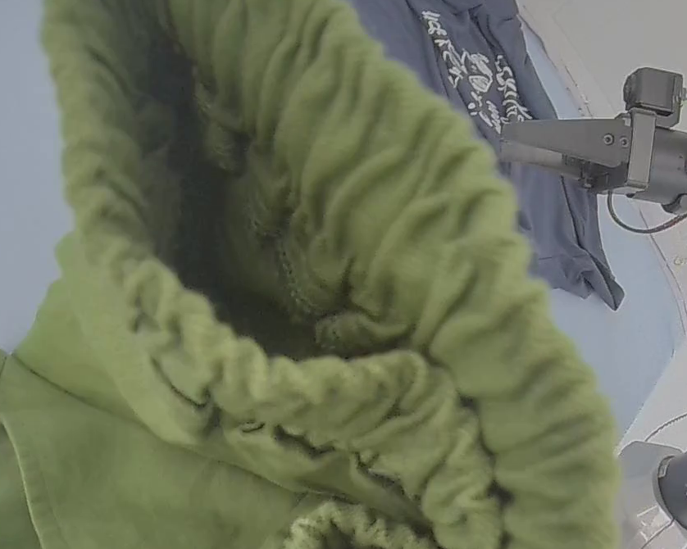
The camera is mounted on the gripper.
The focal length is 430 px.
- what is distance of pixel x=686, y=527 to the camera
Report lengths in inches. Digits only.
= 11.2
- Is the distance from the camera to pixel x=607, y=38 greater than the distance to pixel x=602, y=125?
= Yes.
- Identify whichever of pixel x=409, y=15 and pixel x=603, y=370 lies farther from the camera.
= pixel x=409, y=15
